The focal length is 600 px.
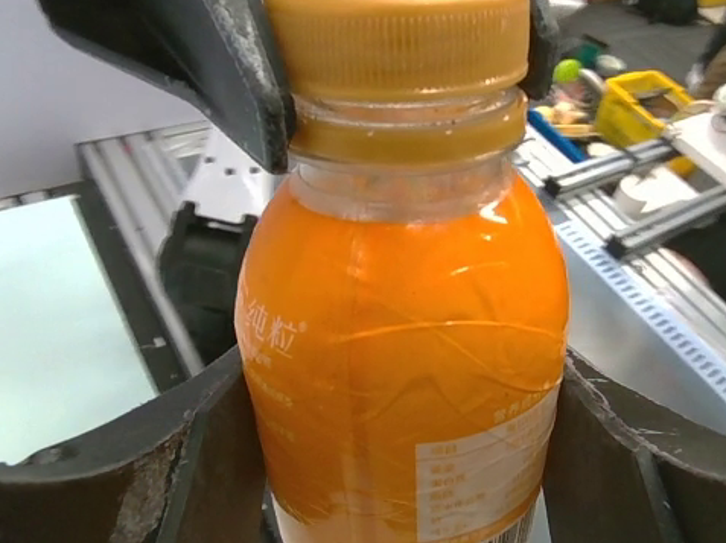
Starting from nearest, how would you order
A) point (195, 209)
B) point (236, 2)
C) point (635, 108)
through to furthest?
point (236, 2) < point (195, 209) < point (635, 108)

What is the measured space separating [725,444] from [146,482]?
0.250ft

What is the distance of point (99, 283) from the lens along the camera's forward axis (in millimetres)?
594

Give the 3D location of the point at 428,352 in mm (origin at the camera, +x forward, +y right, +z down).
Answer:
(88, 10, 12)

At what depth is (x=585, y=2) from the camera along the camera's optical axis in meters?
3.011

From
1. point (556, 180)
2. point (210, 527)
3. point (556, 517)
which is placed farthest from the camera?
point (556, 180)

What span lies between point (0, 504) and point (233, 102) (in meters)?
0.054

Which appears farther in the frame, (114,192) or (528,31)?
(114,192)

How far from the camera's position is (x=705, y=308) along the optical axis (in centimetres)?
68.4

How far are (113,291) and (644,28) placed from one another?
10.697 ft

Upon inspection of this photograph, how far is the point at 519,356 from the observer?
0.304 ft

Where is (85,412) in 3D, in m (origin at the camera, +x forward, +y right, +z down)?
(0.505, -0.227, 0.116)

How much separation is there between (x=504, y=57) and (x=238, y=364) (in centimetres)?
7.7

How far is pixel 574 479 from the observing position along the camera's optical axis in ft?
0.347

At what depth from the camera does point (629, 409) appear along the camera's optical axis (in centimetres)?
9.2

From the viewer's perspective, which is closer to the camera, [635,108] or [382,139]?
[382,139]

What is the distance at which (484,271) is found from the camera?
9.0 centimetres

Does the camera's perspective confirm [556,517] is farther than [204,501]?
Yes

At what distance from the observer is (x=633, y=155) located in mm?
831

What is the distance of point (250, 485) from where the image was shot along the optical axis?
120 mm

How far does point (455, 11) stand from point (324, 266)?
4.0 cm

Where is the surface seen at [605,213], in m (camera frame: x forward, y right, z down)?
(0.773, 0.325, -0.078)

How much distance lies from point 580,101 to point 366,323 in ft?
8.383
